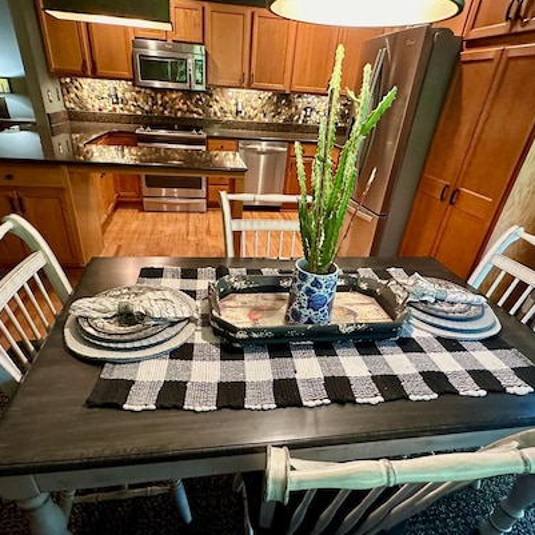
Operator: From the camera's point of view, is the decorative serving tray or the black and white checkered table runner farther away?
Robot: The decorative serving tray.
Operator: Along its longest axis, how long is the blue and white ceramic vase?
Robot: 6.0 inches.
Operator: teleop here, will the blue and white ceramic vase fit between the pads at 3 inches open? Return a boolean.
Robot: False
Operator: From the camera, how far is the dining table?
Robot: 30.1 inches.
Operator: The decorative serving tray length?
Robot: 20.1 inches.
